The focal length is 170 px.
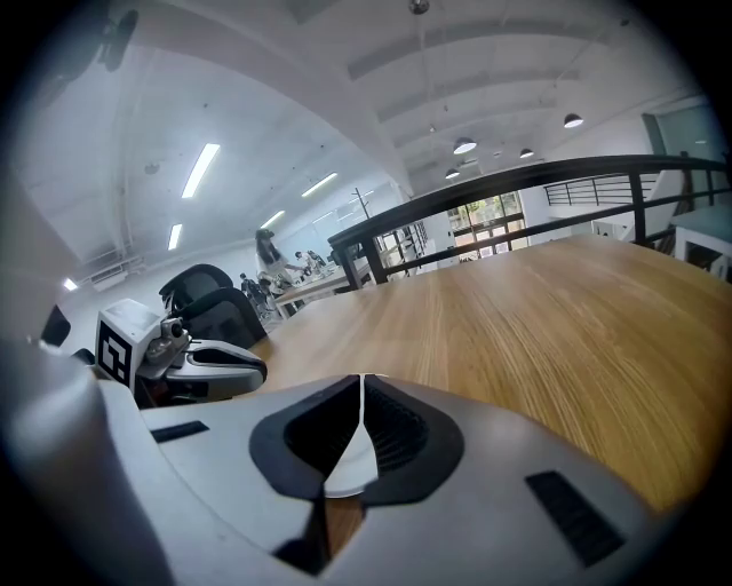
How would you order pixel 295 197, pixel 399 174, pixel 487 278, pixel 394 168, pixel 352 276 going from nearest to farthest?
pixel 487 278 < pixel 352 276 < pixel 394 168 < pixel 399 174 < pixel 295 197

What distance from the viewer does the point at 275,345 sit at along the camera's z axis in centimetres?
49.2

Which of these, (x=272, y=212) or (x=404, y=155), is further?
(x=272, y=212)

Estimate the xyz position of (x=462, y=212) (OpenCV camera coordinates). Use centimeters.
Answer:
(417.3, -335.7, 613.5)

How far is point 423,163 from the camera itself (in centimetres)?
530.8

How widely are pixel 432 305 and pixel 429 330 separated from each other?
0.09 meters

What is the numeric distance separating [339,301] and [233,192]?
16.671 ft

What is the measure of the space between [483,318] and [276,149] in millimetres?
4622

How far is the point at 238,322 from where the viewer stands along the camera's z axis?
0.56 meters

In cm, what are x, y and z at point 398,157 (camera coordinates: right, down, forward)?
(110.9, -402.2, 426.8)

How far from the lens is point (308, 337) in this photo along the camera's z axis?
1.519 ft

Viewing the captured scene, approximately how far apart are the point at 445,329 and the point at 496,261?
1.124ft

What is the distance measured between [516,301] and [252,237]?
25.509 ft

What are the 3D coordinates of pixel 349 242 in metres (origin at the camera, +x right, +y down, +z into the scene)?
(-0.052, -0.237, 0.770)

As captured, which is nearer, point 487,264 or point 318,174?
point 487,264

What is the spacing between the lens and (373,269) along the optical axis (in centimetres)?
79.6

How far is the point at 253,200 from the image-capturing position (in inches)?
171.49

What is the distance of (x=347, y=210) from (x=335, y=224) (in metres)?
0.65

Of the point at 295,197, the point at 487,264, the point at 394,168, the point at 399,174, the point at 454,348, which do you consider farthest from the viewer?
the point at 295,197

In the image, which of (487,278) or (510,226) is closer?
(487,278)

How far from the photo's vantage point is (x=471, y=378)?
0.17 meters

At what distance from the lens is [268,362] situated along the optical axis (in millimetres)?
401

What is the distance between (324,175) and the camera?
14.986ft
